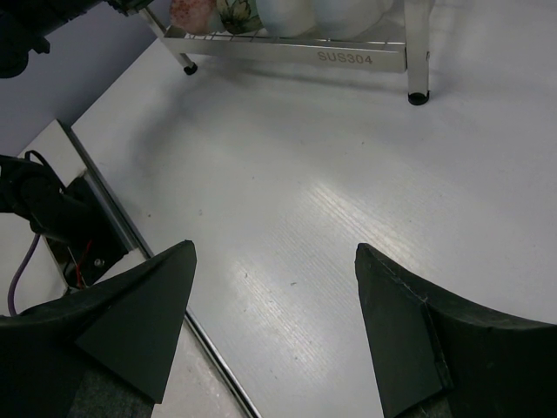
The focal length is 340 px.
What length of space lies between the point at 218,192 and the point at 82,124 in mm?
385

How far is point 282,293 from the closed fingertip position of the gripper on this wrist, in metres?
0.228

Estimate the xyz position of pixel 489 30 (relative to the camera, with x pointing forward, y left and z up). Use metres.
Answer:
(0.395, -0.238, 0.207)

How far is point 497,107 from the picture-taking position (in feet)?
1.162

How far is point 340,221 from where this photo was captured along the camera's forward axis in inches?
14.63

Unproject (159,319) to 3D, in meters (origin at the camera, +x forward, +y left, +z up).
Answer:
(0.110, 0.041, -0.036)

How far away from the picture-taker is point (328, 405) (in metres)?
0.307

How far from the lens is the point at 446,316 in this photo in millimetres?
70

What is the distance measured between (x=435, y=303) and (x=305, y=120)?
1.273 feet

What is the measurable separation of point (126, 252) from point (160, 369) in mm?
393

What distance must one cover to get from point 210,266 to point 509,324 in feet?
1.244

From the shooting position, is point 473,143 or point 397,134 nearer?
point 473,143

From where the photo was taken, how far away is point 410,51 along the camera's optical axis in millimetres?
335

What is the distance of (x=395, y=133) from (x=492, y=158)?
3.99 inches

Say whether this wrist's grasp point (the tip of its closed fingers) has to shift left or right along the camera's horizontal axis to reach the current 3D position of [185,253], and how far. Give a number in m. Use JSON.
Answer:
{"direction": "left", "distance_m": 0.034}

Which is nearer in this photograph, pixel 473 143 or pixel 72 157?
pixel 473 143

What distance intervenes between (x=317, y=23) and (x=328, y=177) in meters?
0.169

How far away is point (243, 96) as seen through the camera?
0.507m

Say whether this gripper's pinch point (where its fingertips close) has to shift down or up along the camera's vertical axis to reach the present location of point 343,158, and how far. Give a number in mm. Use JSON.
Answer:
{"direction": "up", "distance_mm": 76}

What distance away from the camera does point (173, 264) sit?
0.122 meters

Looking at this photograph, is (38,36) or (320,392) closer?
(320,392)

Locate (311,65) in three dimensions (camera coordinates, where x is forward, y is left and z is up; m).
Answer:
(0.479, -0.036, 0.199)

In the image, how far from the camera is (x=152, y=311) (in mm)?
104

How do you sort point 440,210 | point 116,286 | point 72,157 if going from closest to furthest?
point 116,286
point 440,210
point 72,157

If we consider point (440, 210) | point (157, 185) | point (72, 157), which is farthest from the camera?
point (72, 157)

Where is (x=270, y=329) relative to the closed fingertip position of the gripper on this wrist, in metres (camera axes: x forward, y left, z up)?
(0.206, 0.011, -0.109)

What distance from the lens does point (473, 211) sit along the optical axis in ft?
1.064
